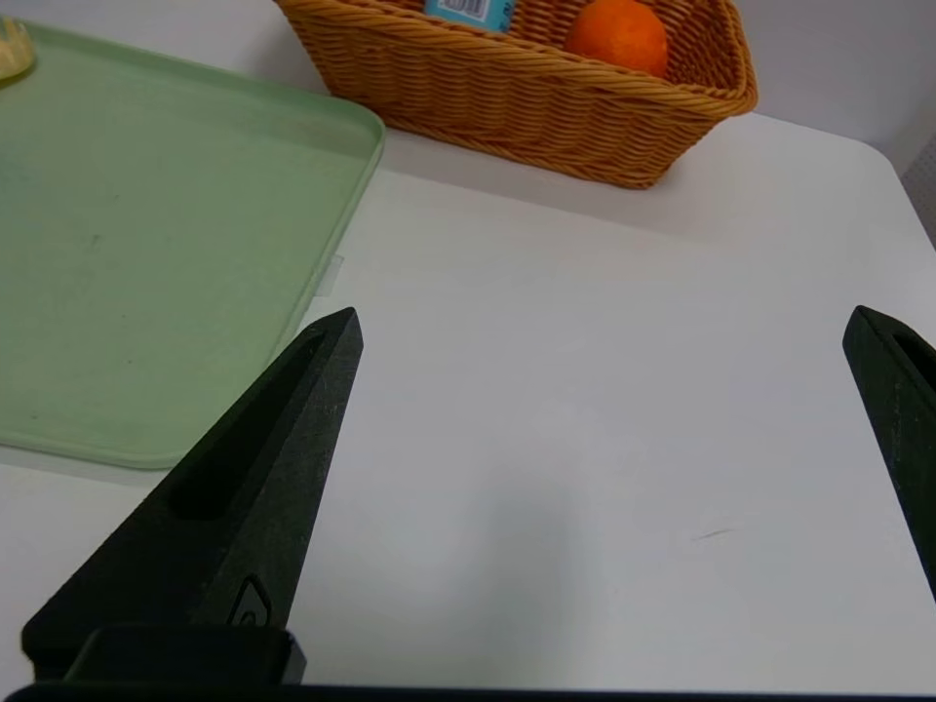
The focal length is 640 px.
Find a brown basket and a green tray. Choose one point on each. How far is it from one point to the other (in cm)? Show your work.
Brown basket: pixel (490, 91), depth ≈ 37.5 cm
Green tray: pixel (136, 211), depth ≈ 32.0 cm
Offset in the image plane ≈ 19.4 cm
Depth offset = 37.5 - 32.0 = 5.5 cm
Distance = sqrt(offset in the image plane^2 + depth offset^2) = sqrt(19.4^2 + 5.5^2) = 20.2 cm
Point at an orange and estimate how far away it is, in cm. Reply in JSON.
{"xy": [616, 35], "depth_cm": 40.6}
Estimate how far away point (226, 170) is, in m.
0.35
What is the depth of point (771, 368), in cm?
35.5
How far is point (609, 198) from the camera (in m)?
0.43
